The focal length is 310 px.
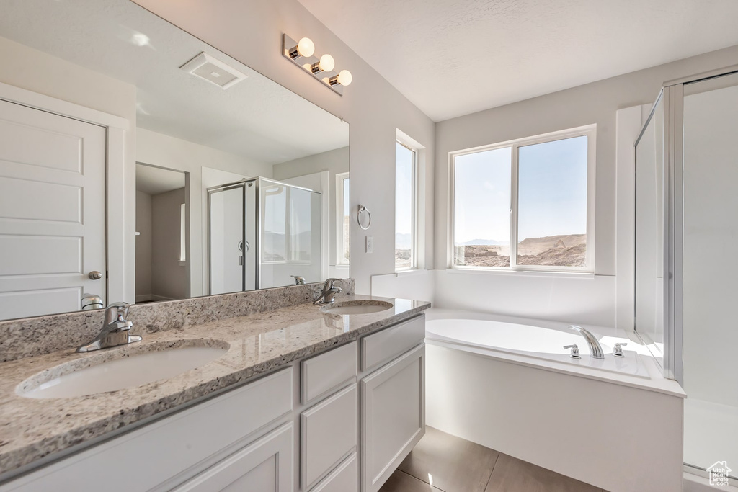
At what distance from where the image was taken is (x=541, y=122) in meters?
2.62

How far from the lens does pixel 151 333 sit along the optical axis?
1.02 meters

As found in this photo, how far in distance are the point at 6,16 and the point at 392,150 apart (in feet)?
6.58

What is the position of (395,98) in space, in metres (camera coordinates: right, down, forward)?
(0.21, -1.20, 2.48)

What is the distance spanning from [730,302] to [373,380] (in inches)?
92.0

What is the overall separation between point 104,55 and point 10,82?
0.27 metres

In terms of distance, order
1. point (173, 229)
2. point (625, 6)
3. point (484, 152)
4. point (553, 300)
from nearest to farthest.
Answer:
point (173, 229), point (625, 6), point (553, 300), point (484, 152)

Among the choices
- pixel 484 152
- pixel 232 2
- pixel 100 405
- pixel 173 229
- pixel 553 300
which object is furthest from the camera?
pixel 484 152

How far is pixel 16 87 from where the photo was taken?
78 centimetres

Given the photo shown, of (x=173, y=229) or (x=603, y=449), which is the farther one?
(x=603, y=449)

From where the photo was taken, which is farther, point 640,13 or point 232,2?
point 640,13

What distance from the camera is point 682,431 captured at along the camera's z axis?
1330 millimetres

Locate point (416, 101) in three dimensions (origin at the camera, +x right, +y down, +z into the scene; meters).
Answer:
(0.43, -1.28, 2.72)

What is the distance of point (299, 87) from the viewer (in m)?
1.64

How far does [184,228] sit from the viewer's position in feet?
3.72

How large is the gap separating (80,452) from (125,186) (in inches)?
31.0

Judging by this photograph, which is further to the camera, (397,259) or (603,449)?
(397,259)

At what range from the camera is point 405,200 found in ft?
9.54

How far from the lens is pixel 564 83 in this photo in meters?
2.42

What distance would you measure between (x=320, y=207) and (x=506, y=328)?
6.18 ft

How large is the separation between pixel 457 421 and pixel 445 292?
53.9 inches

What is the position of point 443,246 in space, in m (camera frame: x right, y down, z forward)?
(0.76, 0.00, 3.13)

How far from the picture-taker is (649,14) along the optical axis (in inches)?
66.3
